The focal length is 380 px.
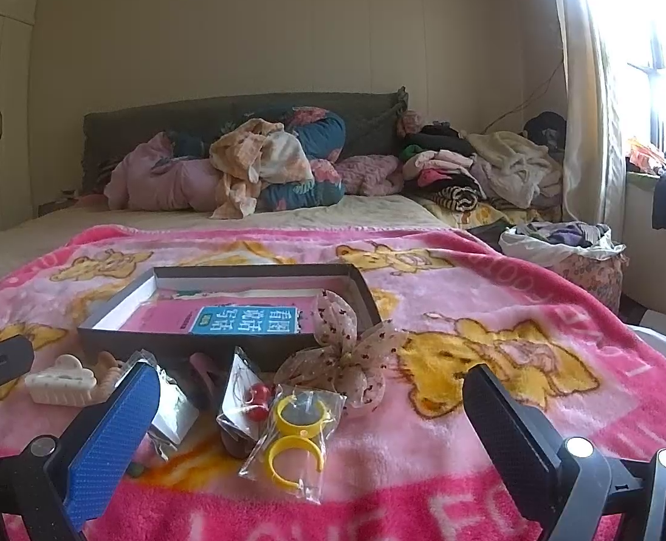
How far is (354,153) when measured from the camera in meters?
2.103

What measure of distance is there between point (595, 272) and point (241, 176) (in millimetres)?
1383

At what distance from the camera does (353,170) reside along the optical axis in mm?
1842

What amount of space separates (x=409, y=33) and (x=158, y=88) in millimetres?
1780

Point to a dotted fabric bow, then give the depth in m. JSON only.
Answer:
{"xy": [345, 353], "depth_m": 0.300}

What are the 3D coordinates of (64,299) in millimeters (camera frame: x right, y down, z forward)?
(-416, 47, 472)

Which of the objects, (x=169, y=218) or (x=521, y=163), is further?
(x=521, y=163)

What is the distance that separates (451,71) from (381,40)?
1.732 ft

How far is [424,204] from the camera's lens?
67.64 inches

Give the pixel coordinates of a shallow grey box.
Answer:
(96, 330)

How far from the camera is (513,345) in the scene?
14.74 inches

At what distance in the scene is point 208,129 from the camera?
2.078 meters

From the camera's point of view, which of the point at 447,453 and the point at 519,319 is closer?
the point at 447,453

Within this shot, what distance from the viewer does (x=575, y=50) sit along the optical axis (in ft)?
4.448

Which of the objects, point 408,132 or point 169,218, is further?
point 408,132

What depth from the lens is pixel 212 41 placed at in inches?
82.62

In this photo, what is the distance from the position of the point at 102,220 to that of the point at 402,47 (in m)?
2.124

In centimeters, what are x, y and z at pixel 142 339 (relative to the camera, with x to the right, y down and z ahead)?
(-17.5, 6.4, 31.0)

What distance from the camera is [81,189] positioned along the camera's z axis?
2259mm
